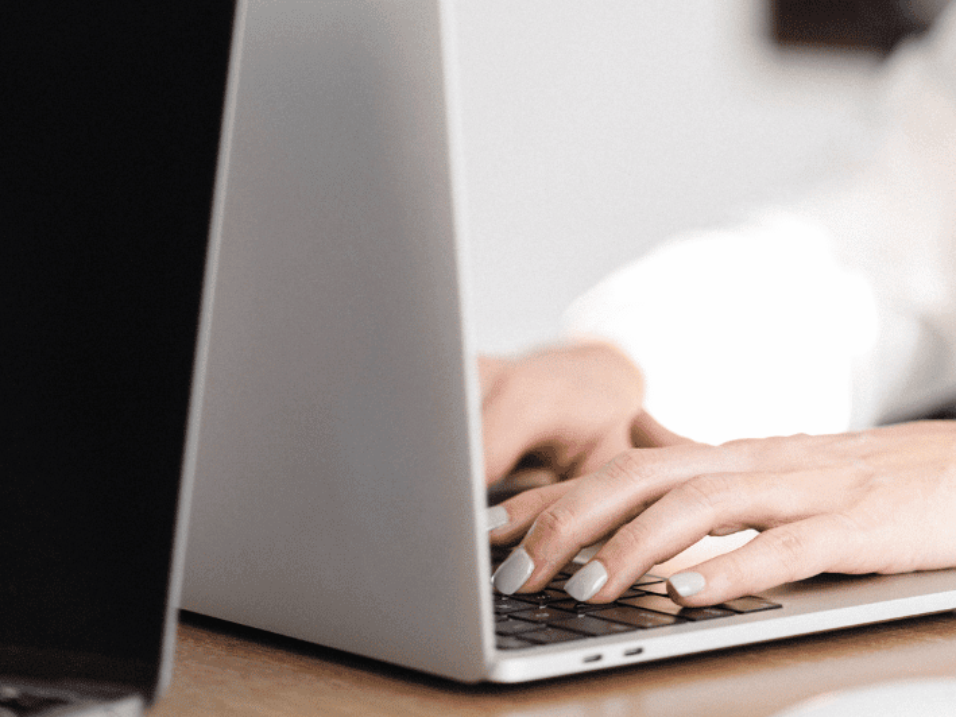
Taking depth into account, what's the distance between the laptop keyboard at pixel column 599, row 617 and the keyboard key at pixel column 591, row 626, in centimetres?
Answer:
1.4 cm
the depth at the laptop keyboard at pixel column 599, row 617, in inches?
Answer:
22.5 in
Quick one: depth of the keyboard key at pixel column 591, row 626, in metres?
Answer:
0.559 m
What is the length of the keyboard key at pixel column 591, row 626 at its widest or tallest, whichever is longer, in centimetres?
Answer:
2.9 cm
